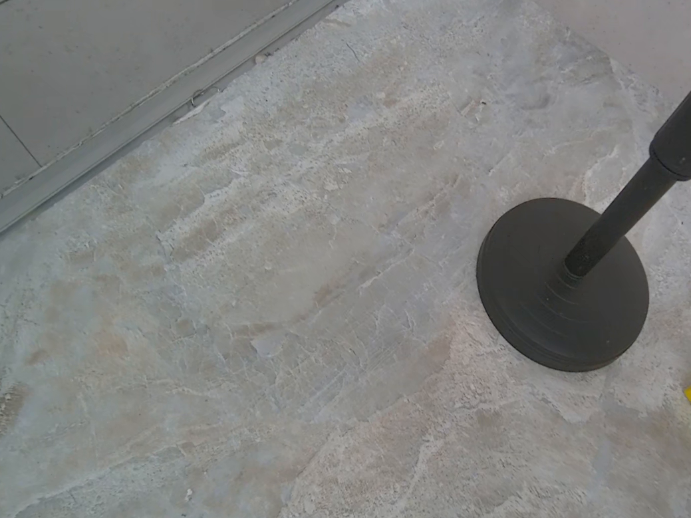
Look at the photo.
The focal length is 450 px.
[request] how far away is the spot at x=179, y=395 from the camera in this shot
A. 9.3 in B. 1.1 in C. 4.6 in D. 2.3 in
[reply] A
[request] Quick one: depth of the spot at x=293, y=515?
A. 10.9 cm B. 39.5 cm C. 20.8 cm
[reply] C
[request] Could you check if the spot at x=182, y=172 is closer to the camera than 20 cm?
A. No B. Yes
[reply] A
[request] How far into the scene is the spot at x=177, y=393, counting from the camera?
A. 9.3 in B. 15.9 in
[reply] A
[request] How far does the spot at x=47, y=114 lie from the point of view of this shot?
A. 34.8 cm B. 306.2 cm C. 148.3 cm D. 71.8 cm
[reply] A
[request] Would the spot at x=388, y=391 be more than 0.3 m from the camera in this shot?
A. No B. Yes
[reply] A
